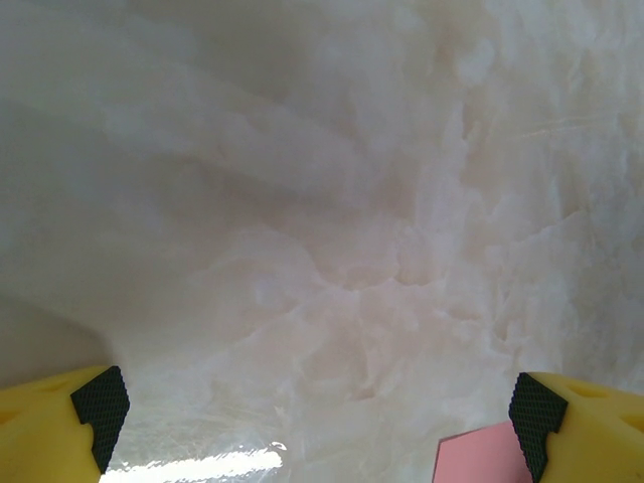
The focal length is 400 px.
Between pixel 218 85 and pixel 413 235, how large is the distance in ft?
0.283

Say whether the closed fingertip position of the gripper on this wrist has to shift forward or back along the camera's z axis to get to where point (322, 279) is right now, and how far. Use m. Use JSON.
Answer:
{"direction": "forward", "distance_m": 0.034}

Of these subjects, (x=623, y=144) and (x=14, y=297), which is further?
(x=623, y=144)

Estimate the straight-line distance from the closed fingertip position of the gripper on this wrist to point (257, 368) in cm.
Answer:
3.1

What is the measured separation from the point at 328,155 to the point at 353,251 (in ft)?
0.108

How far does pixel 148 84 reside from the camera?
0.093 m

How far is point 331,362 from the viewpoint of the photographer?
13.5cm

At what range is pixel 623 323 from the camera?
0.279 meters

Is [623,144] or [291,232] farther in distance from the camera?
[623,144]

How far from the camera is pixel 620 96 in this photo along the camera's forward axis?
9.15 inches

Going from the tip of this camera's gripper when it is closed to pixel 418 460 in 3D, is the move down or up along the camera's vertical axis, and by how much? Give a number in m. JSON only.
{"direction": "down", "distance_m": 0.058}

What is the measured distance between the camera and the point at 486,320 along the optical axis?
0.600 ft

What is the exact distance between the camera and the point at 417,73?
0.140m

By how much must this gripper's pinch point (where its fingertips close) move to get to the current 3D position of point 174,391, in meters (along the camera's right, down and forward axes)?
(-0.039, 0.005, 0.012)

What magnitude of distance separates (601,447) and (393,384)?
9.1 cm

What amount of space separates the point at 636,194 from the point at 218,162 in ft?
0.949

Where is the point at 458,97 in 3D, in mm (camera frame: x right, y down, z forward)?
(56, -58, 154)

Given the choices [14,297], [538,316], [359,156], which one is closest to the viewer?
[14,297]

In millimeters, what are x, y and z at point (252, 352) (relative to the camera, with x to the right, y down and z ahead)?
(-19, 32, 117)

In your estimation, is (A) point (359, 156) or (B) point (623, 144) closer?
(A) point (359, 156)

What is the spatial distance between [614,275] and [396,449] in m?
0.204

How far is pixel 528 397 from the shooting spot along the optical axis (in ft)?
0.289

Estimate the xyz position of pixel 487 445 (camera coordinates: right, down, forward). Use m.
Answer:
(0.087, 0.101, 0.197)

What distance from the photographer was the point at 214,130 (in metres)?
0.103

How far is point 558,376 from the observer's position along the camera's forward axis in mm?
86

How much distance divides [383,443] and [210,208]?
4.51 inches

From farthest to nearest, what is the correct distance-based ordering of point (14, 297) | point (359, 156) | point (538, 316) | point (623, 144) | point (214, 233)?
point (623, 144) → point (538, 316) → point (359, 156) → point (214, 233) → point (14, 297)
